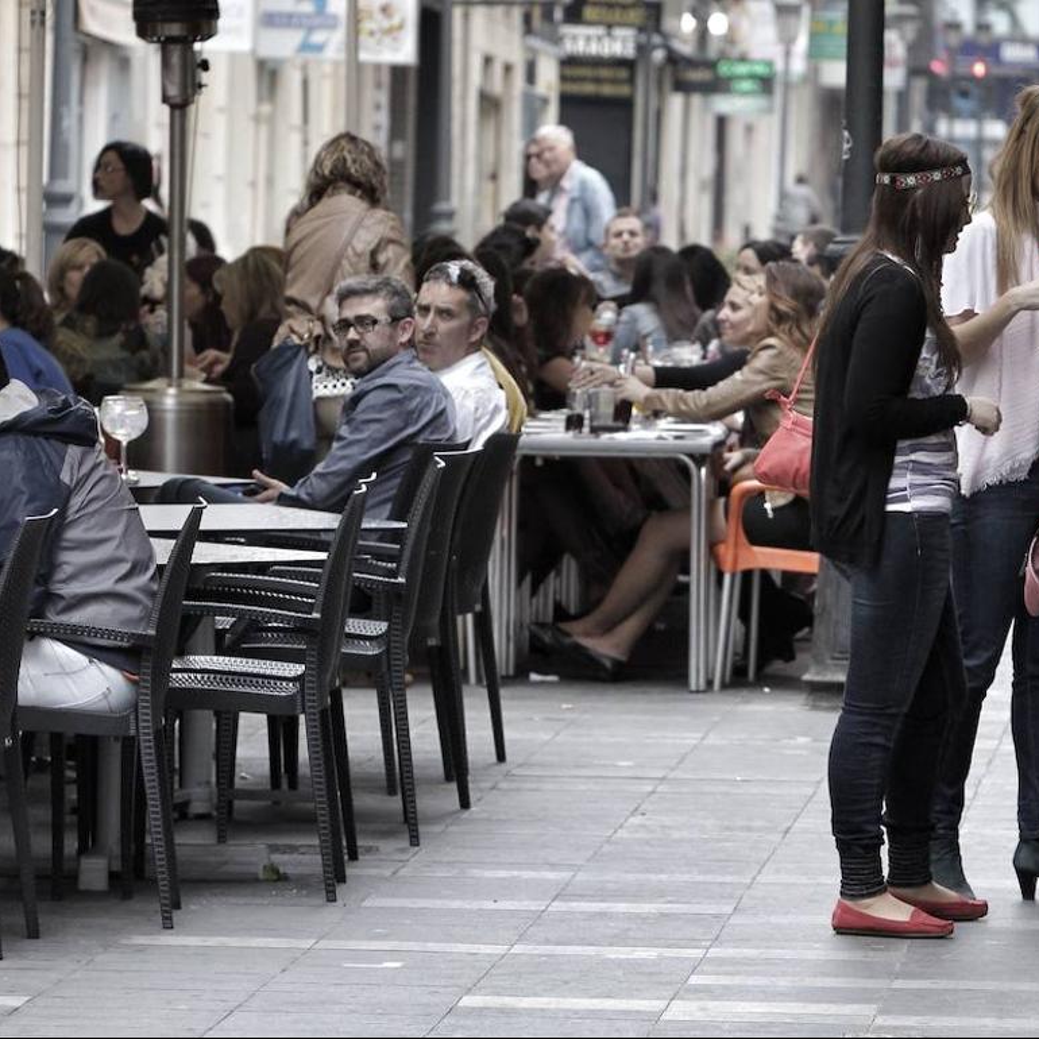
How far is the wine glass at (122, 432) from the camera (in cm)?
1856.4
